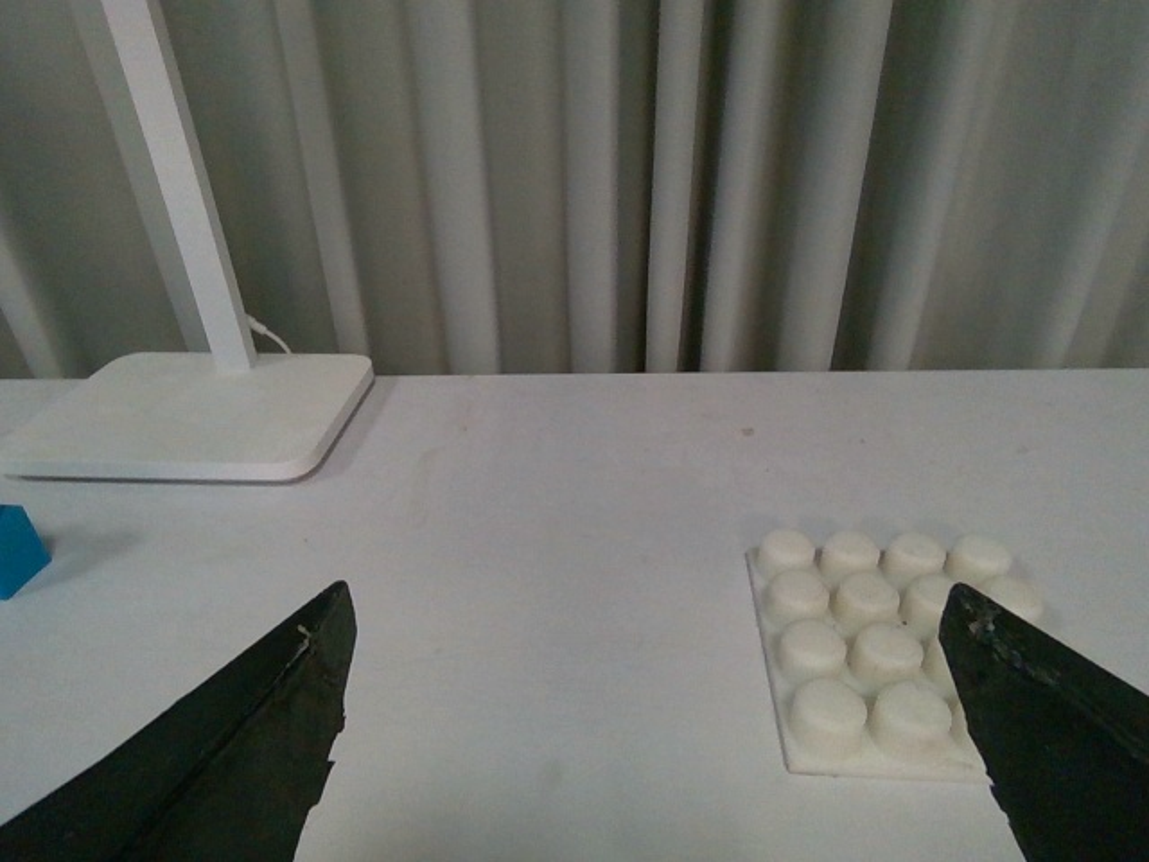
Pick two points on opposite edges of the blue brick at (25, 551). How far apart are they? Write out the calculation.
True size: about 3.8 cm
Opposite edges: (25, 512), (25, 586)
Size in the image = 586 - 512 = 74 px
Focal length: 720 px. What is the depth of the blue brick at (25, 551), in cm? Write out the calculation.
Depth = focal length * true size / size in the image = 720 * 3.8 / 74 = 37.0 cm
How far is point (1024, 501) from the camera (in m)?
0.418
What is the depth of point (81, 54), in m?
0.513
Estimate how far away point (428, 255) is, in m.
0.587
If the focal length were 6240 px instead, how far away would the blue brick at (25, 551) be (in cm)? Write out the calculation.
Depth = focal length * true size / size in the image = 6240 * 3.8 / 74 = 320.4 cm
